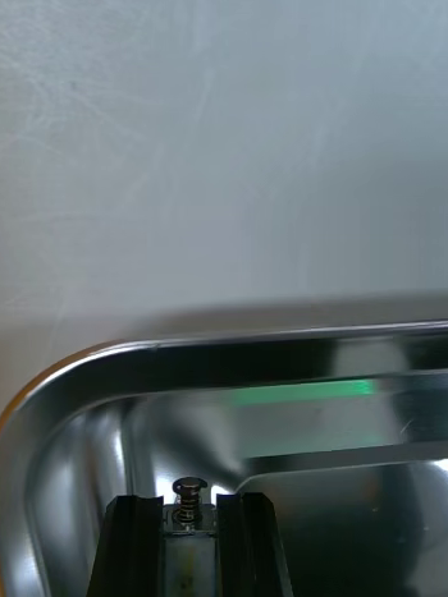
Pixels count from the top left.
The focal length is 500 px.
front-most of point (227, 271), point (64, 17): Point (64, 17).
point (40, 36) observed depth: 10.6 centimeters.
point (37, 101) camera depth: 11.1 centimeters.
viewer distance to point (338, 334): 10.5 centimeters.
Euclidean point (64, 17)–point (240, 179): 5.3 centimeters.
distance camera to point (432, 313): 13.9 centimeters.
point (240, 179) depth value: 12.2 centimeters.
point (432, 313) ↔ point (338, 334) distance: 4.7 centimeters.
